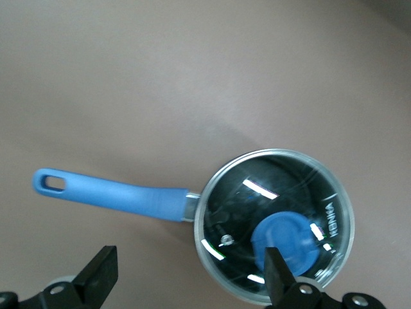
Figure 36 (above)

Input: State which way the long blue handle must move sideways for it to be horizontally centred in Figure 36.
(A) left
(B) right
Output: B
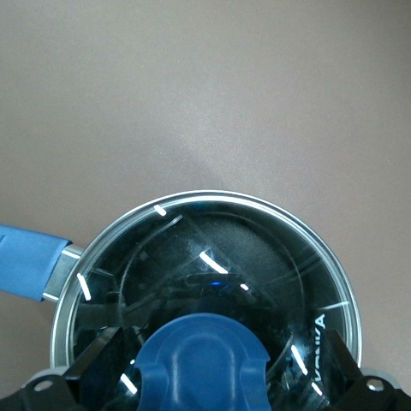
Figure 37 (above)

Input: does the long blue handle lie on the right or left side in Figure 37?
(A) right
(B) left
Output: B
